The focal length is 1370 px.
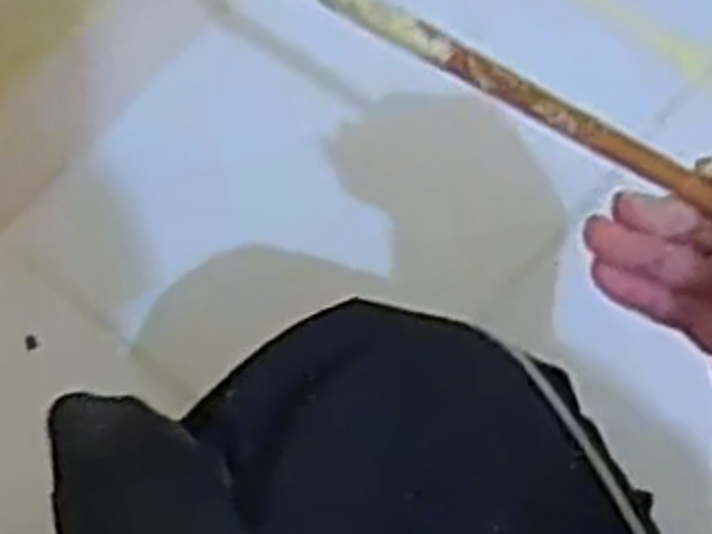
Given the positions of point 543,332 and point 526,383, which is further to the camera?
point 543,332

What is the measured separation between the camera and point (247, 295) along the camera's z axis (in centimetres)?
68.3

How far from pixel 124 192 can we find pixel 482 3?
20.9 cm

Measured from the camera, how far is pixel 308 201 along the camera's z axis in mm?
695

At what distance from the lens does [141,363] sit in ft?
2.168

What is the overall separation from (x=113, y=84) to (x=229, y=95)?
60 mm

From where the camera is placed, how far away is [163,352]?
0.665 m

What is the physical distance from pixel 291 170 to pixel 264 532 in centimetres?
25.8

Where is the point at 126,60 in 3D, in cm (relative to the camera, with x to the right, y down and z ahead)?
(-11.7, -10.5, 69.5)

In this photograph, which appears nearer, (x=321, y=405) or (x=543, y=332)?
(x=321, y=405)

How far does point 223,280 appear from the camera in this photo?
684mm

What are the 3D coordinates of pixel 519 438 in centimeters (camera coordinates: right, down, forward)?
(5.8, 6.2, 50.3)

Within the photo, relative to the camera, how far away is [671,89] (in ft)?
2.336

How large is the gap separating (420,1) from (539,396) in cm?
27.6

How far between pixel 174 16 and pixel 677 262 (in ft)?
1.157

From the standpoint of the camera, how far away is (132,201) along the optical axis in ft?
2.252

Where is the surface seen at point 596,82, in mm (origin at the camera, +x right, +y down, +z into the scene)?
(119, -92, 715)

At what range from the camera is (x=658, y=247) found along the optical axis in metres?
0.436

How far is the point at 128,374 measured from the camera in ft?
2.158

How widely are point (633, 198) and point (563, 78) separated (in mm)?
289
